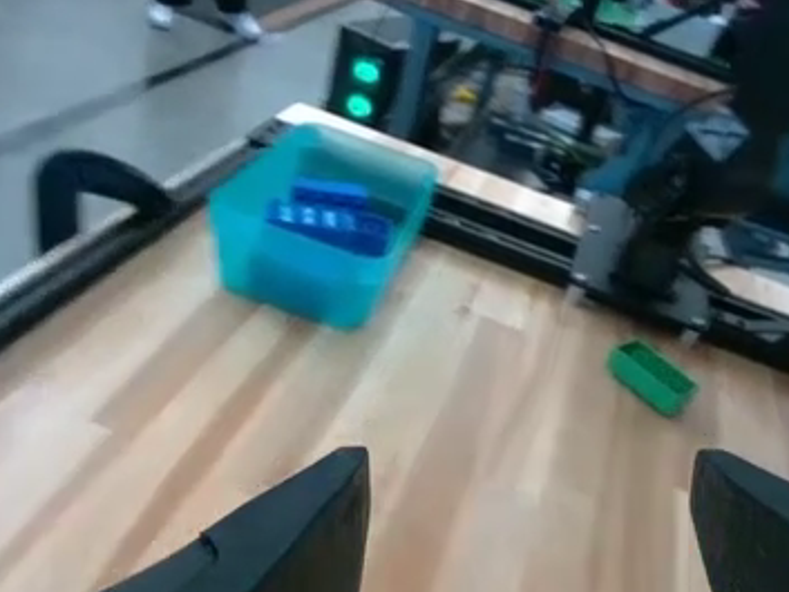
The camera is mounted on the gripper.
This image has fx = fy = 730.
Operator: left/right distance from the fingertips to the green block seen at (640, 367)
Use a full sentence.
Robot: In the left-right direction, the green block seen at (640, 367) is displaced from the claw by 0.110 m to the right.
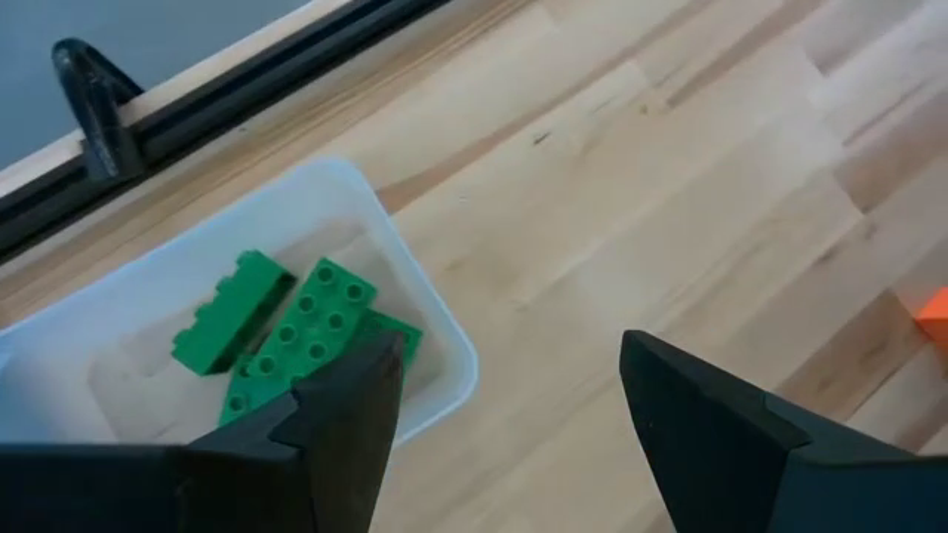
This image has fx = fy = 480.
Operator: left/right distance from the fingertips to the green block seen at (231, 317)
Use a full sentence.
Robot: In the left-right direction, the green block seen at (231, 317) is displaced from the claw by 0.131 m to the left.
